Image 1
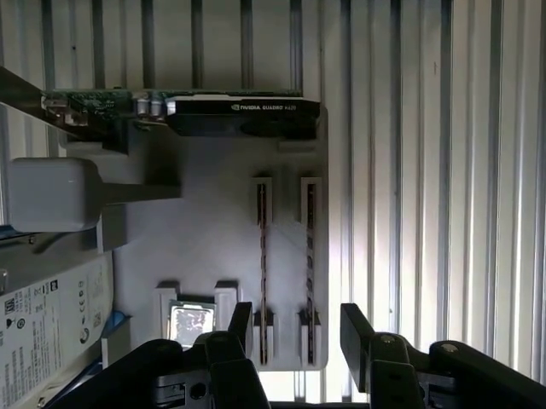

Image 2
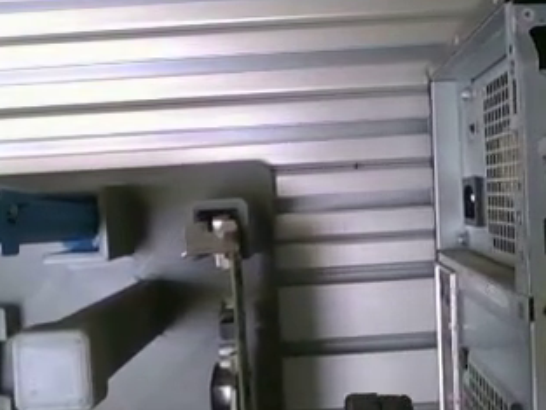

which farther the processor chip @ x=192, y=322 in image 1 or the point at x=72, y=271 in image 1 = The processor chip @ x=192, y=322 in image 1
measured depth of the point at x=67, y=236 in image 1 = 21cm
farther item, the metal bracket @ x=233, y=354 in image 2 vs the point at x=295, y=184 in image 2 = The point at x=295, y=184 in image 2
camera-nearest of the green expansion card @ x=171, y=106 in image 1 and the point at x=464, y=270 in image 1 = The green expansion card @ x=171, y=106 in image 1
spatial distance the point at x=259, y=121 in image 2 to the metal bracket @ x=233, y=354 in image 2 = 13cm
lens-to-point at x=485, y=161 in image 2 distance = 31cm
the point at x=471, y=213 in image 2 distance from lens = 33cm
